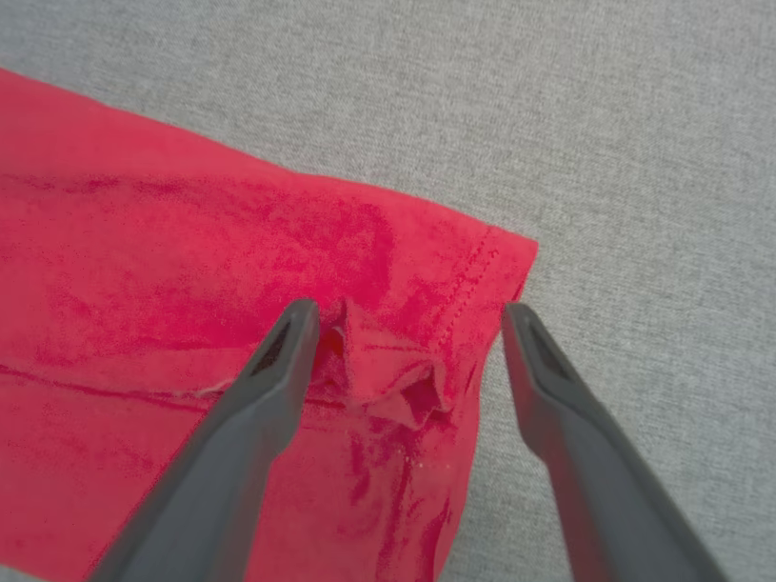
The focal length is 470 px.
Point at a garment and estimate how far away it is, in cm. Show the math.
Position in the image: (51, 261)
Edges: (26, 571), (164, 125)
Span in pixels = √((164 - 26)² + (571 - 125)²) = 467 px
Actual span ≈ 13.8 cm
Distance from the camera = focal length · actual span / span in pixels = 470 · 13.8 / 467 = 13.9 cm
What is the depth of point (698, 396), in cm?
14.5
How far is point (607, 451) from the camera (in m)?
0.069
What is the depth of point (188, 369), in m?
0.136
